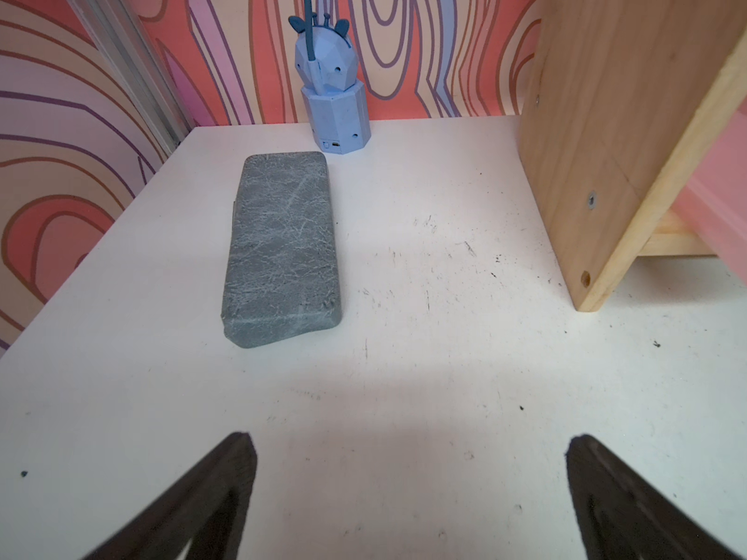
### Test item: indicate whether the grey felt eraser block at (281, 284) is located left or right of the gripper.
Left.

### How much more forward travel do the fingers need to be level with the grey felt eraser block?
Roughly 10.4cm.

